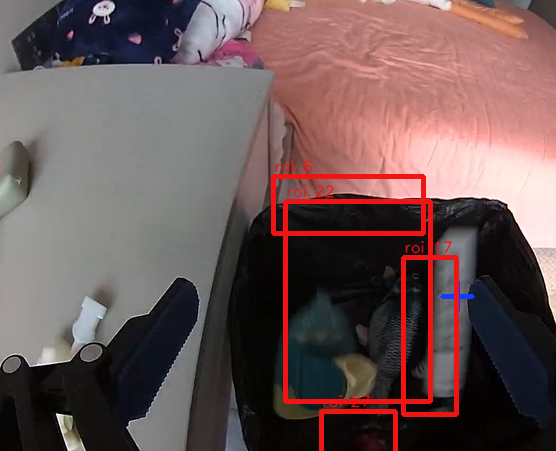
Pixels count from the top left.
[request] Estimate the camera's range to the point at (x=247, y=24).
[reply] 76.0 cm.
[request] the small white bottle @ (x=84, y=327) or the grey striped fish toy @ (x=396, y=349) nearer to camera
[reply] The small white bottle.
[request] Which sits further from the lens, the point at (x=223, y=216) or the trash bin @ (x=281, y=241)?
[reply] The trash bin @ (x=281, y=241).
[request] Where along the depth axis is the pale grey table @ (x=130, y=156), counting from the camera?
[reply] 26.9 cm.
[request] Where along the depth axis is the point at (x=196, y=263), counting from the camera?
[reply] 22.1 cm.
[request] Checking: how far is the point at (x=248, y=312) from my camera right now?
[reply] 30.4 cm.
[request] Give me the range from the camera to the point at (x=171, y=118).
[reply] 29.3 cm.
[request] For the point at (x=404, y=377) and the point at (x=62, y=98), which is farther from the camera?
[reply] The point at (x=404, y=377).
